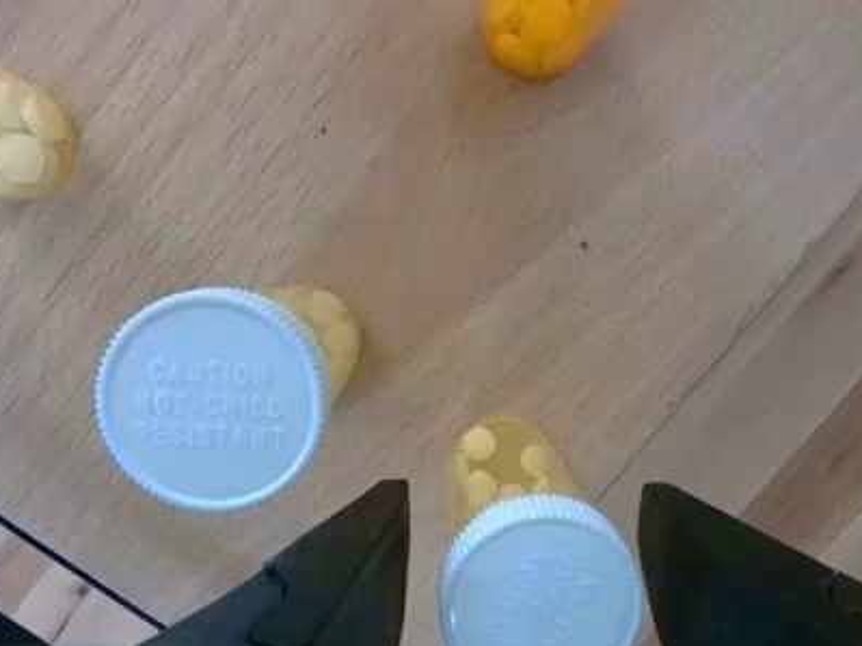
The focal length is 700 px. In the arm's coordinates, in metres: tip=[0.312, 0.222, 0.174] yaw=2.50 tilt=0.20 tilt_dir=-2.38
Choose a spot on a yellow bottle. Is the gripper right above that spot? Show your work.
Yellow bottle: at (521, 567)
Going straight down, the gripper lands at: (537, 516)
Gap right in the image ≈ -0.005 m
Gap up in the image ≈ 0.002 m
Image right, in the arm's axes = (cos(yaw), sin(yaw)) = (cos(2.50), sin(2.50)) = (-0.801, 0.598)
Image up, in the arm's axes = (-sin(yaw), cos(yaw)) = (-0.598, -0.801)
Move = gap right × image right + gap up × image up = -0.005 × (-0.801, 0.598) + 0.002 × (-0.598, -0.801) = (0.003, -0.005) m
Target = tip + move = (0.312, 0.222) + (0.003, -0.005) = (0.315, 0.217) m
Distance to move = √(0.003² + (-0.005)²) = 0.006 m
Lined up (within 0.02 m)? 0.006 < 0.02, so yes
